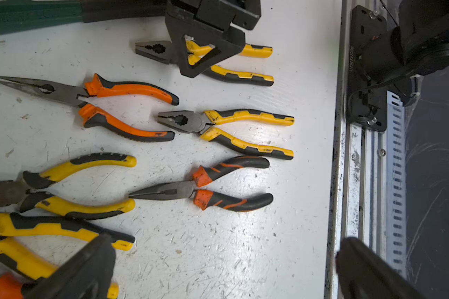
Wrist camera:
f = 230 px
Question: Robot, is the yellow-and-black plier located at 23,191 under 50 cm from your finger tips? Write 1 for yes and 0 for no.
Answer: 1

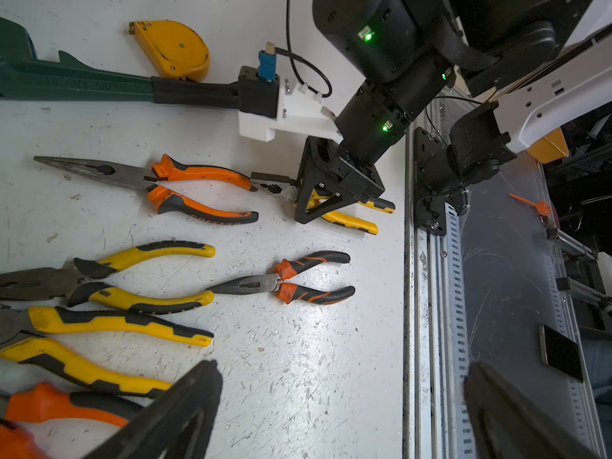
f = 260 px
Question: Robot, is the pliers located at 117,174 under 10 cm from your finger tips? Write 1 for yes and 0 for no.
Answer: 0

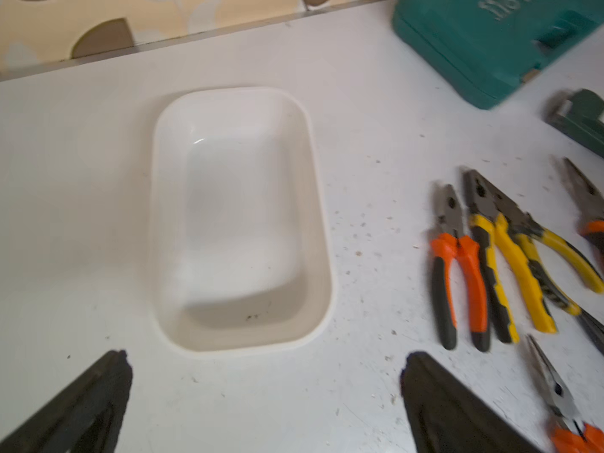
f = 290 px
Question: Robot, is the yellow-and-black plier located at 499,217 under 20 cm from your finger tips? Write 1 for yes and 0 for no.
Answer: 0

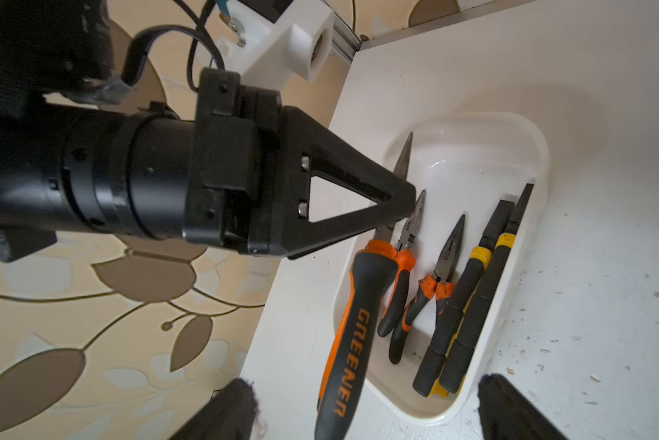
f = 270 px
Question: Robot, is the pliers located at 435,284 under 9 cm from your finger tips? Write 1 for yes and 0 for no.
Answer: 0

